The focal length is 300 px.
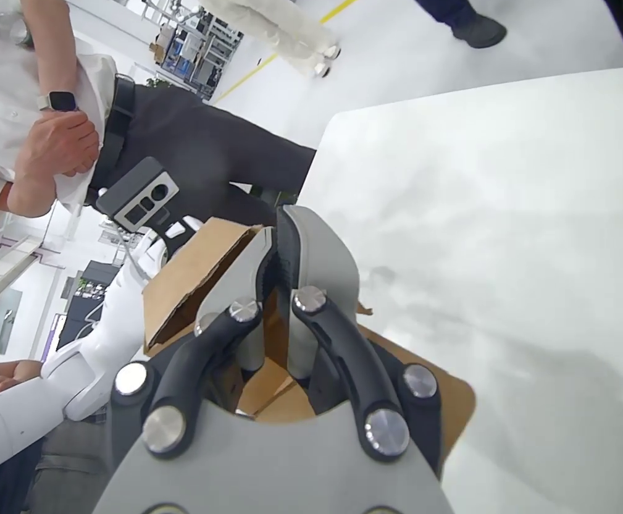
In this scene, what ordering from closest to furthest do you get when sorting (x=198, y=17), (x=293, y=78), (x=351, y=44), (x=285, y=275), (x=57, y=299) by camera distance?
(x=285, y=275) → (x=351, y=44) → (x=293, y=78) → (x=198, y=17) → (x=57, y=299)

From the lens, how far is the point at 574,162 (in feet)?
0.868

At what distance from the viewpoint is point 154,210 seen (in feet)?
0.867

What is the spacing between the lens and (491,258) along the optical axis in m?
0.310

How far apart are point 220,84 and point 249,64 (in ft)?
3.883

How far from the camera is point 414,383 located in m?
0.073

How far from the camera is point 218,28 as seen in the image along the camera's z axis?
392.5 centimetres

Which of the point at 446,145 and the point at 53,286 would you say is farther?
the point at 53,286

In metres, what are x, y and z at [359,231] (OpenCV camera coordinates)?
(0.073, -0.041, 0.477)

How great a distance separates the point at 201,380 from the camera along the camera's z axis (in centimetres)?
7.0

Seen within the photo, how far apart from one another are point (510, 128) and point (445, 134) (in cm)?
8.1

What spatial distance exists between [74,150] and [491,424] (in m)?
0.668

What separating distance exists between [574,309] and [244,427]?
29.7cm

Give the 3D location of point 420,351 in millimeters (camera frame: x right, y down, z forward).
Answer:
(123, 108, 355)

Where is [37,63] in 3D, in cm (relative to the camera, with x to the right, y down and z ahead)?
(-48.9, -34.1, 42.5)

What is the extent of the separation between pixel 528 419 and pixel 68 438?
753 millimetres

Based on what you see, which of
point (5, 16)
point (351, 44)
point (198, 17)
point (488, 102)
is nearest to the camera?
point (488, 102)

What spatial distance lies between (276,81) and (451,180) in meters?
2.892

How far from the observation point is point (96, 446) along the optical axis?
0.567 m

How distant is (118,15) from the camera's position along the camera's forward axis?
11.552 ft

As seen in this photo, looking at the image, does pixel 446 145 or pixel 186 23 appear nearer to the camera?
pixel 446 145

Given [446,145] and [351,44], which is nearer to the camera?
[446,145]

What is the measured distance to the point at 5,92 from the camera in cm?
41.0
